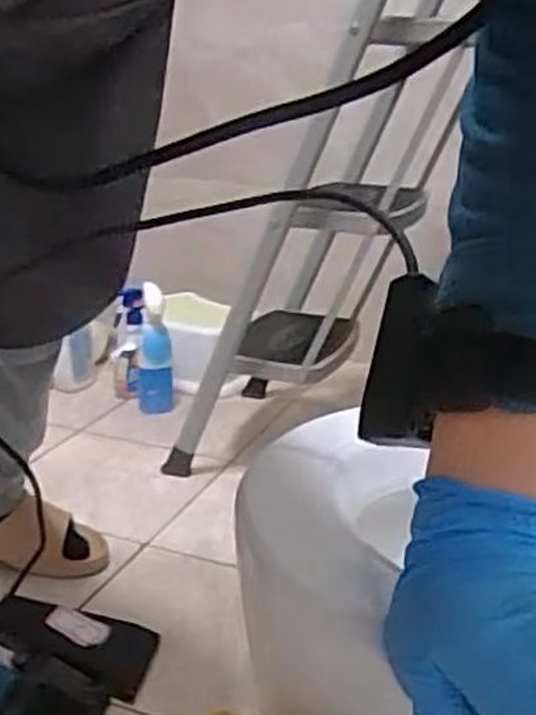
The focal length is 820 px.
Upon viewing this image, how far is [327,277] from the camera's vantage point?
168.2 cm

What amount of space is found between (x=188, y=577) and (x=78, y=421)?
0.623 metres

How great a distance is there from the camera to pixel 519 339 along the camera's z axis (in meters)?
0.292

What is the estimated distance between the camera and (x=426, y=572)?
0.291m

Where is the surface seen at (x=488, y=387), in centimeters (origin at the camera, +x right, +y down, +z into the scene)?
(7.6, 1.2, 29.8)

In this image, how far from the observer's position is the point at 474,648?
0.259 meters

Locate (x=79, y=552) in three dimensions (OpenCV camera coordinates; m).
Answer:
(-0.245, 0.252, 1.029)

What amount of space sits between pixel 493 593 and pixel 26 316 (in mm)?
387

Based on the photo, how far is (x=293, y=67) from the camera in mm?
1593

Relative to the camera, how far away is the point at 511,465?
0.309 m

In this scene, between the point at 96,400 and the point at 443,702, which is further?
the point at 96,400

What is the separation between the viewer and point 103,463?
4.342 ft

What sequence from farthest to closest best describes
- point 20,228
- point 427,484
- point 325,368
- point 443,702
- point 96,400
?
1. point 96,400
2. point 325,368
3. point 20,228
4. point 427,484
5. point 443,702

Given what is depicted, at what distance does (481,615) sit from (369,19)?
2.989ft

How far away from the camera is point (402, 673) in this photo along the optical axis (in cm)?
27.9

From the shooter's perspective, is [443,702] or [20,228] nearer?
[443,702]

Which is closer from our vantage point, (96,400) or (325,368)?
(325,368)

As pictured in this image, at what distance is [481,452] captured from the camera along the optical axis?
30.6 centimetres

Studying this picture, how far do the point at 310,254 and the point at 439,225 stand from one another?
0.758 ft

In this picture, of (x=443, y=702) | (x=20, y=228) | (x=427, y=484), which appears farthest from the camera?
(x=20, y=228)

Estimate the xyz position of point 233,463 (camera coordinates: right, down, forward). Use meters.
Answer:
(-0.057, 0.172, 1.317)

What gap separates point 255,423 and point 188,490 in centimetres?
30.5

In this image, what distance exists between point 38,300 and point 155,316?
3.064 ft
